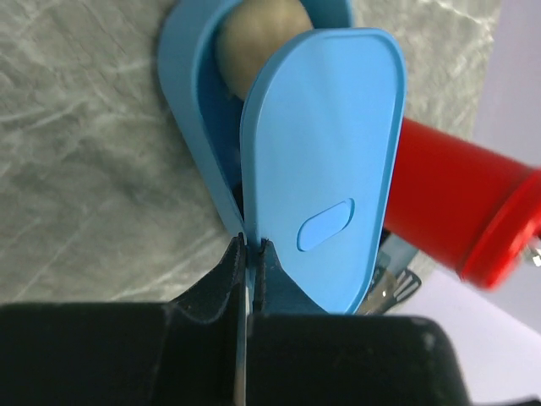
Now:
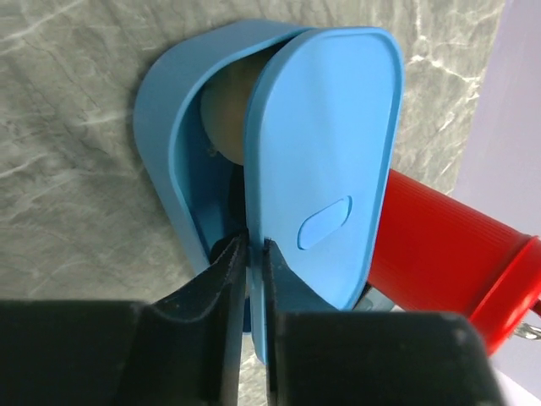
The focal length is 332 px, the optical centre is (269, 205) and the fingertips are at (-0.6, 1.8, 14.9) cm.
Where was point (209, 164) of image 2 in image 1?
[227, 106]
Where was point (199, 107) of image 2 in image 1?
[214, 53]
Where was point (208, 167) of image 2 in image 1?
[227, 110]
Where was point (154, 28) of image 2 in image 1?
out of view
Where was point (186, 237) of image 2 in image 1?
[211, 180]
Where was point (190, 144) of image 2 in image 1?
[209, 88]
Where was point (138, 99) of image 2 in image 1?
[160, 47]
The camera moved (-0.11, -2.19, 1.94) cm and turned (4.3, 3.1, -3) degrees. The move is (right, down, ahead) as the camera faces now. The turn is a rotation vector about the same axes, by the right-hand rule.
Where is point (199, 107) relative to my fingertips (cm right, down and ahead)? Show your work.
In image 1: (214, 53)
Lens distortion: small
Without the rotation = (214, 53) rotated by (-4.3, -3.1, 3) degrees = (205, 78)
Disparity in y = 78 − 107 = -29 px
Pixels from centre = 78 − 205 = -127 px
Depth = (focal length × move down − pixels from centre × move ahead) / disparity = (332 × (-2.19) − (-127) × 1.94) / (-29) = (-727.08 − (-246.38)) / (-29) = -480.7 / (-29) = 16.6 cm
Right of the camera = (x − centre x) × depth / focal length = (199 − 269) × 16.6 / 332 = -3.5 cm
Down from the camera = (y − centre y) × depth / focal length = (107 − 205) × 16.6 / 332 = -4.9 cm
Offset = (right, down, depth) − fingertips = (-3.5, -4.9, 16.6) − (-0.6, 1.8, 14.9) = (-2.9, -6.7, 1.7) cm
If I closed now, would that point be between the fingertips? no
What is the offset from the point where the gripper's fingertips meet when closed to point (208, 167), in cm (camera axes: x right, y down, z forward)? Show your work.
In image 1: (227, 110)
Lens distortion: small
Without the rotation = (227, 110) rotated by (-4.3, -3.1, 3) degrees = (214, 133)
Disparity in y = 133 − 167 = -34 px
Pixels from centre = 133 − 205 = -72 px
Depth = (focal length × move down − pixels from centre × move ahead) / disparity = (332 × (-2.19) − (-72) × 1.94) / (-34) = (-727.08 − (-139.68)) / (-34) = -587.4 / (-34) = 17.3 cm
Right of the camera = (x − centre x) × depth / focal length = (208 − 269) × 17.3 / 332 = -3.2 cm
Down from the camera = (y − centre y) × depth / focal length = (167 − 205) × 17.3 / 332 = -2.0 cm
Offset = (right, down, depth) − fingertips = (-3.2, -2.0, 17.3) − (-0.6, 1.8, 14.9) = (-2.6, -3.8, 2.4) cm
If I closed now, would that point be between the fingertips? no
